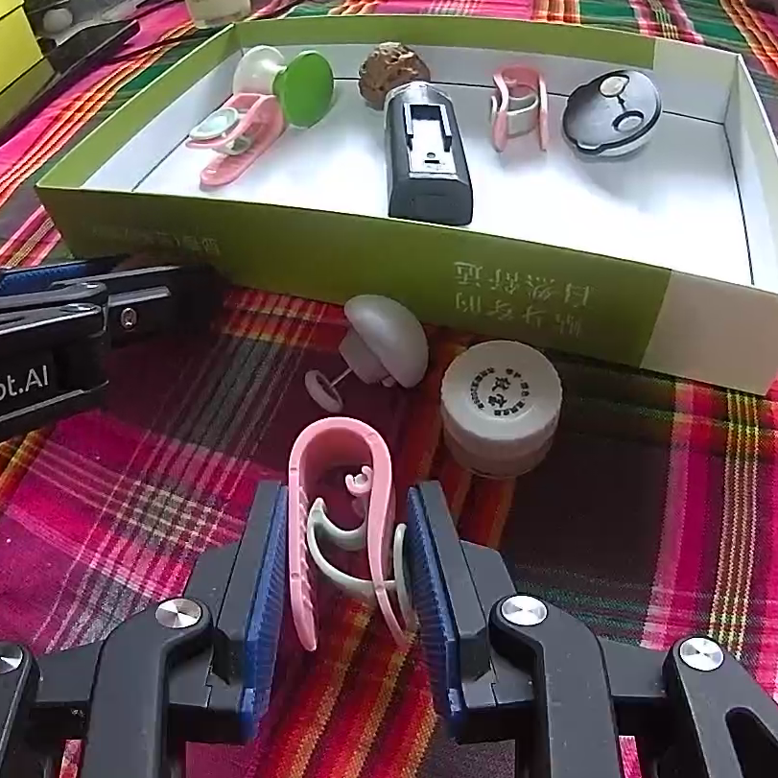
To pick up the white round cap at (503, 394), how wide is it across? The span of the white round cap at (503, 394) from edge to edge is 2.6cm.
What's the length of the vector from the white round cap at (503, 394) to the pink clip at (333, 442)? Measured in 3D, the distance from the white round cap at (503, 394) to the pink clip at (333, 442) is 3.8cm.
